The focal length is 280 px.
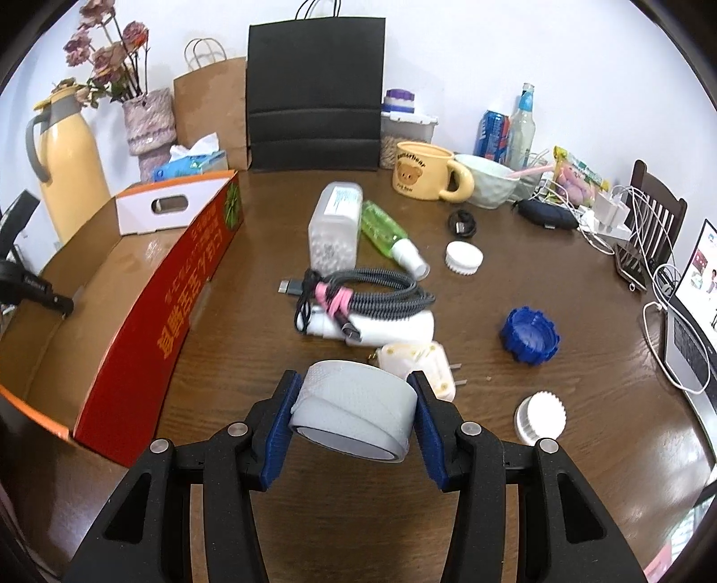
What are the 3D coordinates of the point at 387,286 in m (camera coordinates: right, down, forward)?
(0.030, -0.016, 0.244)

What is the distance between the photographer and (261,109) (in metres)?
0.394

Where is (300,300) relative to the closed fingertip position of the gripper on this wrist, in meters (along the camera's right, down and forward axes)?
(-0.037, -0.039, 0.050)

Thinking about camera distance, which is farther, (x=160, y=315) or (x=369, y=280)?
(x=369, y=280)

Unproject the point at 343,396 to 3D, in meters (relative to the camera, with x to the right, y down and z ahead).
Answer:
(-0.003, 0.030, 0.087)

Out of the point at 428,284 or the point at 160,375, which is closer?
the point at 160,375

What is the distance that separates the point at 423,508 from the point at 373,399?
0.312 feet

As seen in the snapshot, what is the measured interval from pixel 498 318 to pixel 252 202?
35.9 centimetres

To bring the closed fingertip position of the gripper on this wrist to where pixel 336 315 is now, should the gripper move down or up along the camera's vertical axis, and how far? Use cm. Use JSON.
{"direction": "up", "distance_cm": 3.0}

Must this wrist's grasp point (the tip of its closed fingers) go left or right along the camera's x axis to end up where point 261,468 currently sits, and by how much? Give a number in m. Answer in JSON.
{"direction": "left", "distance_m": 0.026}

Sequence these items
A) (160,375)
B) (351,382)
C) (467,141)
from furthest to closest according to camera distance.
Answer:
(467,141) → (160,375) → (351,382)

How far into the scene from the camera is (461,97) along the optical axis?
0.449 metres

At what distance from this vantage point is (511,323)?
0.195 metres

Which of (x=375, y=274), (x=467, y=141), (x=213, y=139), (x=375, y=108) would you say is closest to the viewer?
(x=375, y=274)

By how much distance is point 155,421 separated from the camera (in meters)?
0.138

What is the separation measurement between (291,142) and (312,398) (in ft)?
1.632

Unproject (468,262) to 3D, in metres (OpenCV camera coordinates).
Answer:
(0.115, -0.043, 0.258)

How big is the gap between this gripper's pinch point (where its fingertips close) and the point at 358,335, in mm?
49

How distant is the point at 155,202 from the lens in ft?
0.983

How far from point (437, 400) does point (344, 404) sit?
34 mm

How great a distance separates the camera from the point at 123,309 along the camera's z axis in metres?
0.210

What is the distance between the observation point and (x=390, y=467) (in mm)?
139

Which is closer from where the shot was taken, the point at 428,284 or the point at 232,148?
the point at 428,284

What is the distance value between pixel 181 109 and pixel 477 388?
2.385 ft

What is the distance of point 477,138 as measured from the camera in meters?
0.511

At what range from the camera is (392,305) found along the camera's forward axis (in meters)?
0.179

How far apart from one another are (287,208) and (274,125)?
216 millimetres
